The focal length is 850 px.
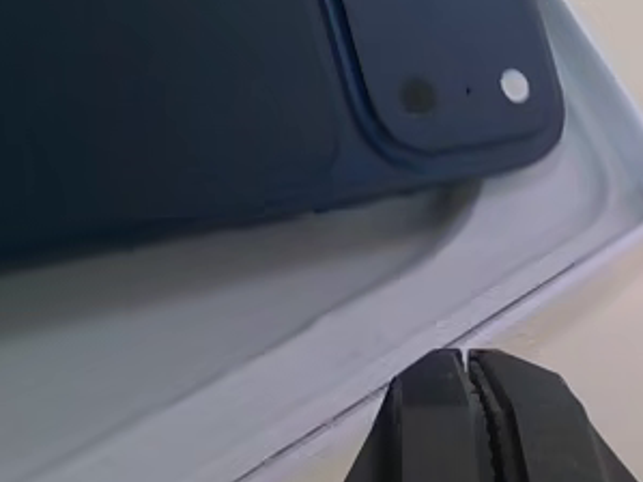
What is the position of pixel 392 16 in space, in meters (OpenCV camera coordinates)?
(0.013, -0.039, 0.150)

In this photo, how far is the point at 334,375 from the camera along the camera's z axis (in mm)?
143

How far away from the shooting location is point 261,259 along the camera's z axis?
146 mm

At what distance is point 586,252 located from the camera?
173 millimetres

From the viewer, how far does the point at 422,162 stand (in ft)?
0.48

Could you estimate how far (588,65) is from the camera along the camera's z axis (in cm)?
18.5

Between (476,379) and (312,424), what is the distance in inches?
2.25

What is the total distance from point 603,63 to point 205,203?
10.4 cm

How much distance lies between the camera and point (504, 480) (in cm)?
7.0

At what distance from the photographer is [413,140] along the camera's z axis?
14.5 centimetres

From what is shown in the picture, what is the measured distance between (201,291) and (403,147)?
0.136 feet

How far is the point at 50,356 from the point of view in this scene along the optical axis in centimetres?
12.8

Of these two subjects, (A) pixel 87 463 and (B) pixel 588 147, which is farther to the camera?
(B) pixel 588 147

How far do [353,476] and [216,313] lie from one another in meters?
0.07

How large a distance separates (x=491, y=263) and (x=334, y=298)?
0.112ft

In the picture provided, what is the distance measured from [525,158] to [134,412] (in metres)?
0.08

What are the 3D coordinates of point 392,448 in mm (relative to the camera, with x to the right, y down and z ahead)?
(6, 18, 73)

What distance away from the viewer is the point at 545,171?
0.569 feet

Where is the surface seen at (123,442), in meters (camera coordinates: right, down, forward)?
(-0.029, 0.030, 0.127)
